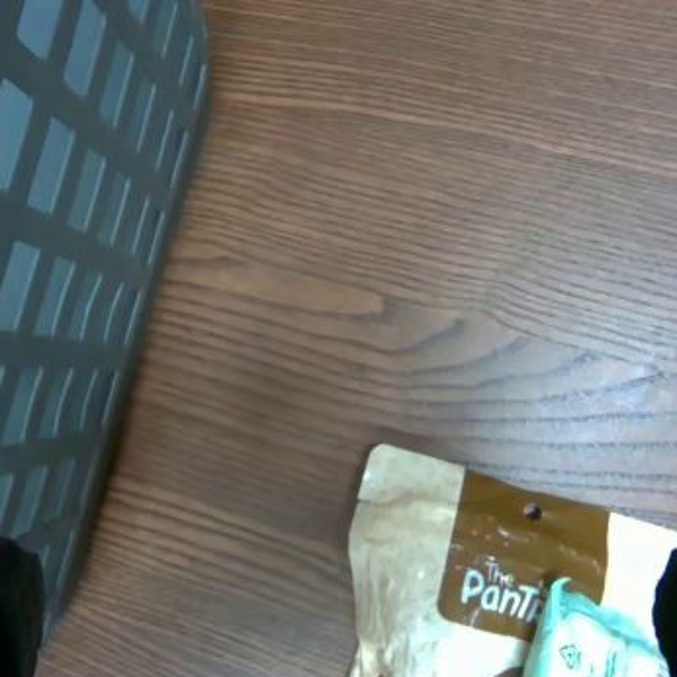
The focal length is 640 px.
What's the forward offset of the brown snack bag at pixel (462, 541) from the fingertips along the tool axis? A rough figure will do. roughly 14 cm
What's the lateral misalignment of the brown snack bag relative to the jaws? A rough figure will do. 5 cm to the right
